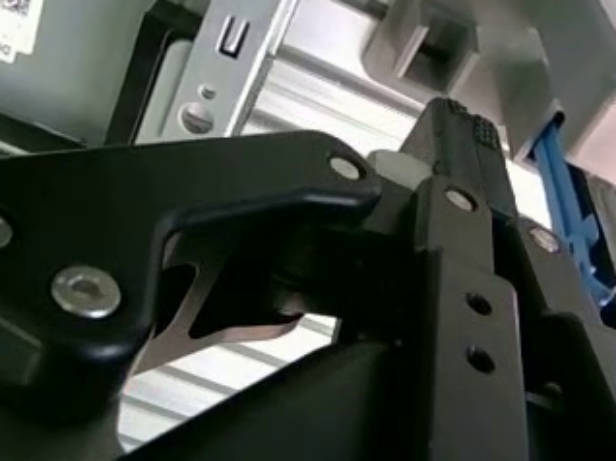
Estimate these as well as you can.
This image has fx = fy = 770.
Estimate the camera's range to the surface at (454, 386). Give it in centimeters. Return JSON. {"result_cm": 7.8}
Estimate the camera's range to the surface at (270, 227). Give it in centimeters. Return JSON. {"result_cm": 10.5}
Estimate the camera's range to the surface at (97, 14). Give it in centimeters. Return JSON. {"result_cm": 21.4}
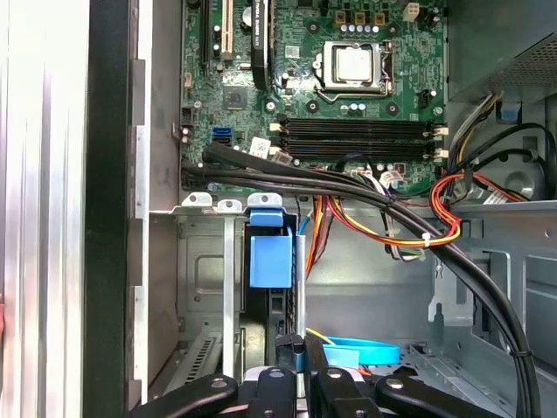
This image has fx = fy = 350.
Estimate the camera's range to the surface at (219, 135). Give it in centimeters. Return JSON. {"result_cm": 31.2}
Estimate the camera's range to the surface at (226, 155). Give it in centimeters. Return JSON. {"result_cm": 25.1}
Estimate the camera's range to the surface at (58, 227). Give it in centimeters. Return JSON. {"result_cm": 32.6}
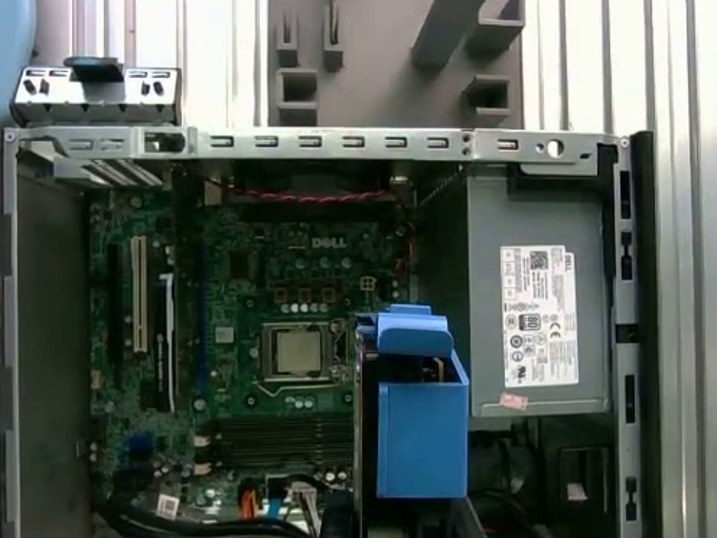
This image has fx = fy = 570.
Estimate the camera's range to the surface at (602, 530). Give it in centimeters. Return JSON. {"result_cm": 32.6}
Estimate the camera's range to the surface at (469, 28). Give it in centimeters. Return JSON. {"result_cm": 41.0}
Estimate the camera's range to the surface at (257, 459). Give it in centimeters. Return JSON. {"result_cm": 42.8}
